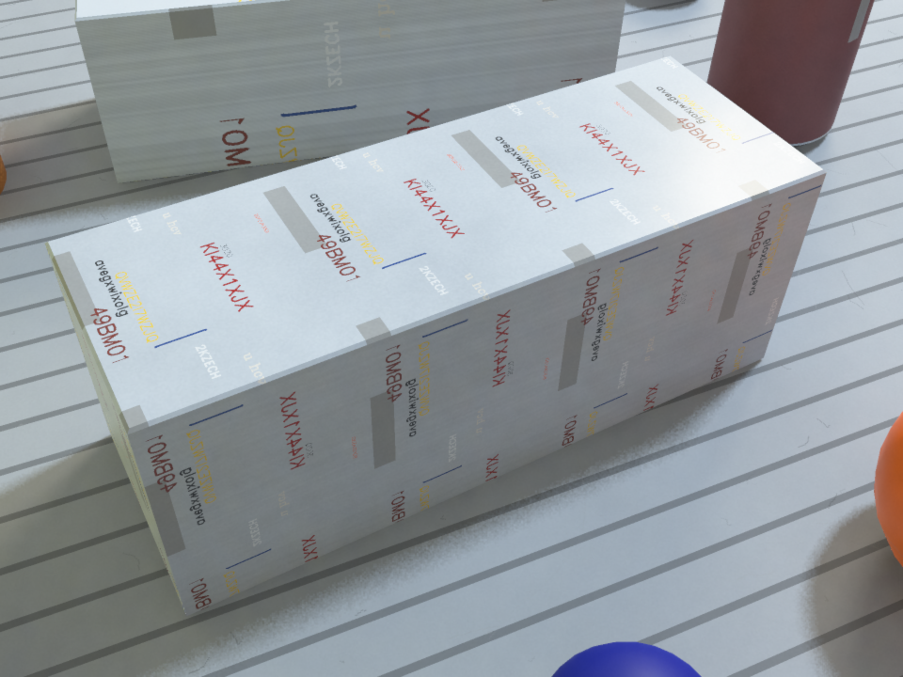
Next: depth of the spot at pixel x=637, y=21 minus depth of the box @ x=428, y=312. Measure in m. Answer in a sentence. Along the optical axis, the spot at pixel x=637, y=21 is offset behind the box @ x=428, y=312 by 0.248 m.
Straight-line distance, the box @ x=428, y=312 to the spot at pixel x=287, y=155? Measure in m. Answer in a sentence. The segment joining the box @ x=428, y=312 and the spot at pixel x=287, y=155 has a length of 0.183 m.
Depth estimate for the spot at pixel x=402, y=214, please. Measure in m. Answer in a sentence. Along the camera's viewing axis, the spot at pixel x=402, y=214 is 0.257 m out.
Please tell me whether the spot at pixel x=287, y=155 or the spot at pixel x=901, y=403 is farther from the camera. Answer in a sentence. When the spot at pixel x=287, y=155 and the spot at pixel x=901, y=403 are compared by camera distance, the farther is the spot at pixel x=287, y=155.
